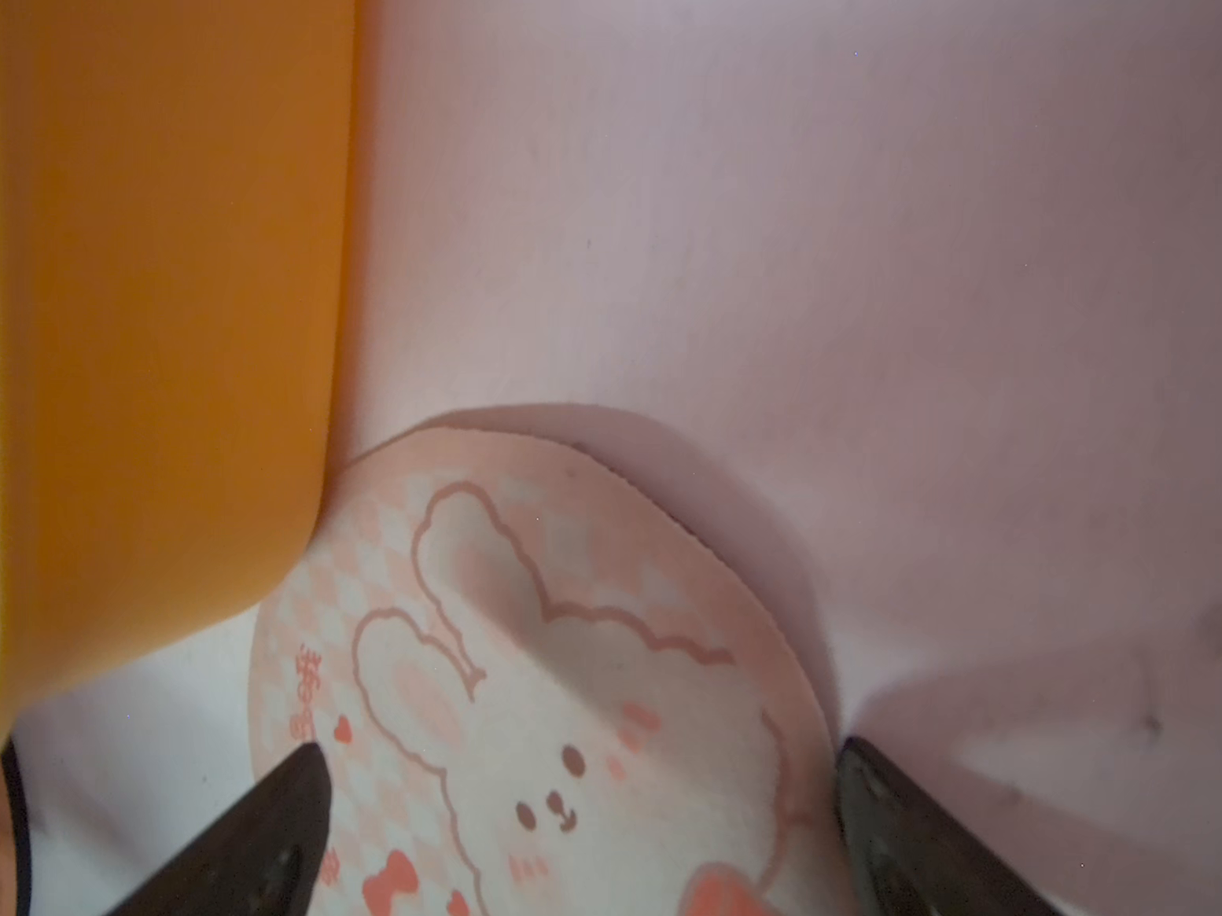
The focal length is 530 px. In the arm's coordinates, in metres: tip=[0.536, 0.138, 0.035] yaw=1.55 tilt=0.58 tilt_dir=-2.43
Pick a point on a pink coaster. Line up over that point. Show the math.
Pink coaster: at (545, 686)
Where the gripper would land: (621, 736)
Error right in the image ~ -0.017 m
Error up in the image ~ 0.007 m
Image right, in the arm's axes = (cos(yaw), sin(yaw)) = (cos(1.55), sin(1.55)) = (0.021, 1.000)
Image up, in the arm's axes = (-sin(yaw), cos(yaw)) = (-1.000, 0.021)
Move = error right * image right + error up * image up = -0.017 * (0.021, 1.000) + 0.007 * (-1.000, 0.021) = (-0.007, -0.017) m
Target = tip + move = (0.536, 0.138) + (-0.007, -0.017) = (0.529, 0.121) m
Distance to move = sqrt((-0.007)**2 + (-0.017)**2) = 0.018 m
Lined up before moving (within 0.02 m)? 0.018 < 0.02, so yes
